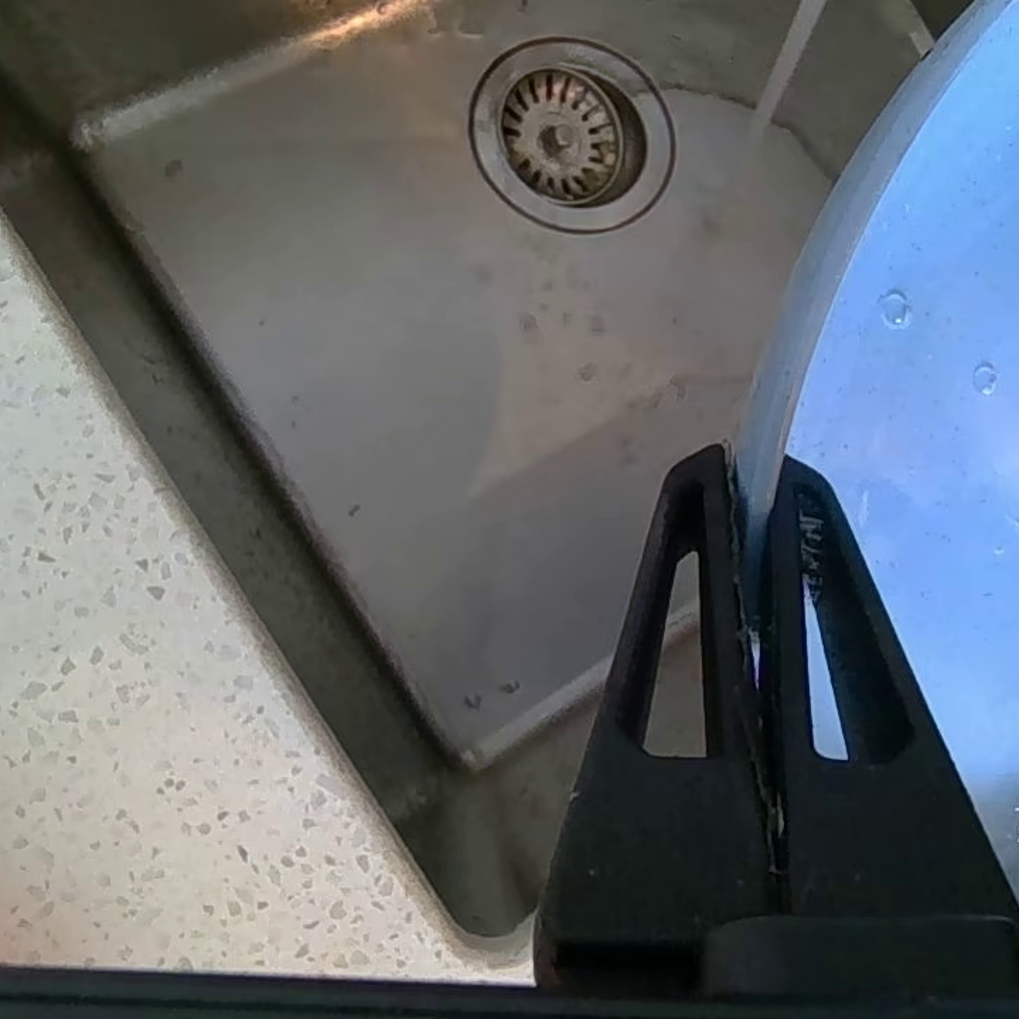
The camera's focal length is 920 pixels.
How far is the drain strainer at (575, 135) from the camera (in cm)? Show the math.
Physical span: about 11.9 cm
Opposite edges: (471, 135), (672, 135)
Span in pixels = 672 - 471 = 201 px
Depth = focal length * physical span / span in pixels = 920 * 11.9 / 201 = 54.5 cm
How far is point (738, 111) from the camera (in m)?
0.560
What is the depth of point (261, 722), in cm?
24.2
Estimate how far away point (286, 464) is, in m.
0.446
